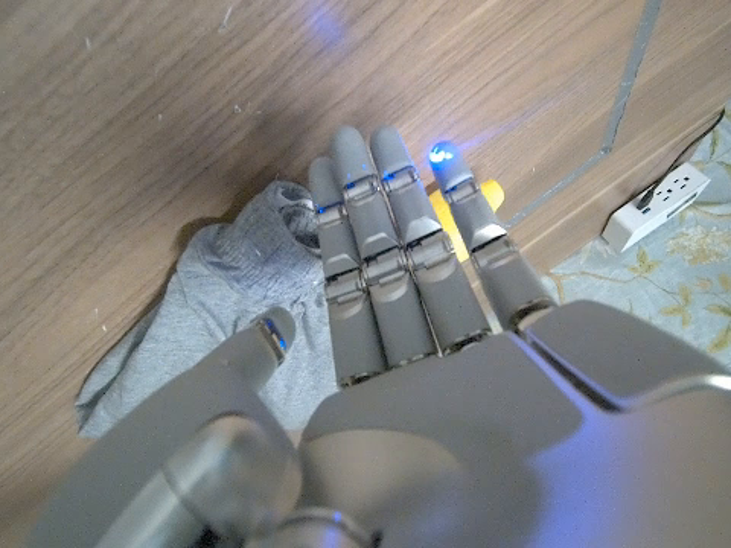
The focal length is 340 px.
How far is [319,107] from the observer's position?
0.189 metres

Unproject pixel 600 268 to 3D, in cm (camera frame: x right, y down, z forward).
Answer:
(41.2, -0.8, 57.2)

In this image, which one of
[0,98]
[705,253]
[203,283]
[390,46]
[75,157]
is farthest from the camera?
[705,253]

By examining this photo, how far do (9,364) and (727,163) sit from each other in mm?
883

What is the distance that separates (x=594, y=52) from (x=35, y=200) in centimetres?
35.9

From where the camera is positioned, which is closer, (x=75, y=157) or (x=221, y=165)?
(x=75, y=157)

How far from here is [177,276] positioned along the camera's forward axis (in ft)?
0.694

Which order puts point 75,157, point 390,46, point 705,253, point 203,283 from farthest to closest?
point 705,253 > point 203,283 > point 390,46 > point 75,157

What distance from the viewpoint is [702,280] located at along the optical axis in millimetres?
505

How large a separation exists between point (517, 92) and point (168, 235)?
0.252 metres

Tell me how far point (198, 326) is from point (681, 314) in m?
0.661

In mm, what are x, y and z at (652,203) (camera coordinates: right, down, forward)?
(447, -101, 507)

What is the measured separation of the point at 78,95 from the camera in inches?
5.56

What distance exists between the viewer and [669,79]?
33.0 centimetres

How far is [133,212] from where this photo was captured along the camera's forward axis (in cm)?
18.4

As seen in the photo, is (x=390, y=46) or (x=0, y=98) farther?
(x=390, y=46)

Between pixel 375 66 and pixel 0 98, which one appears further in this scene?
pixel 375 66

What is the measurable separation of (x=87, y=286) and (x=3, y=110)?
9.6 centimetres

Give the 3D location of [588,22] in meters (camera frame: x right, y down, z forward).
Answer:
(0.155, -0.160, 0.231)

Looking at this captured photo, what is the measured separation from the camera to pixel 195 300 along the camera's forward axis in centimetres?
21.6

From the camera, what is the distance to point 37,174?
15.4 cm

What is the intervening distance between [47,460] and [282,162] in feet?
1.079

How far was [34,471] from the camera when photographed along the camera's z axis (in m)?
0.310
